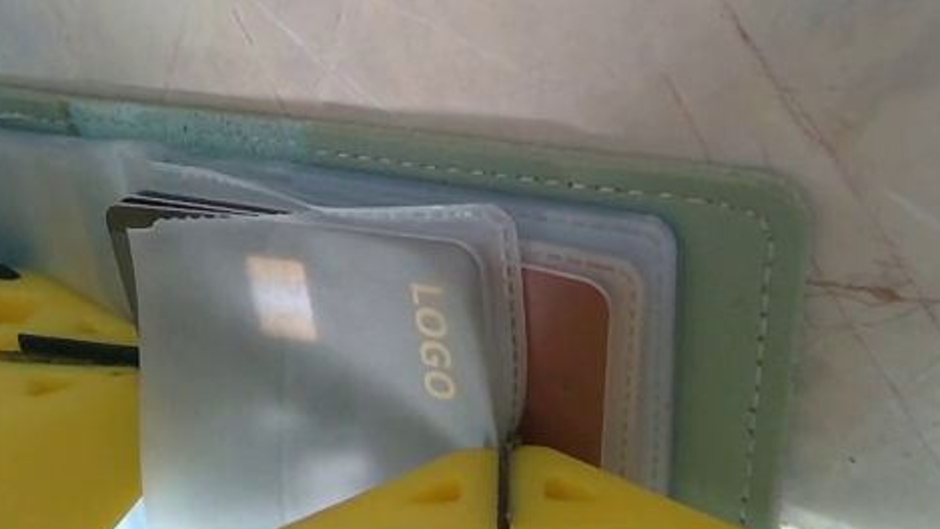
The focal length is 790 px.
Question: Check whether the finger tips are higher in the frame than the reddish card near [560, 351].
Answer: no

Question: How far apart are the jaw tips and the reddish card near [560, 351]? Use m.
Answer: 0.019

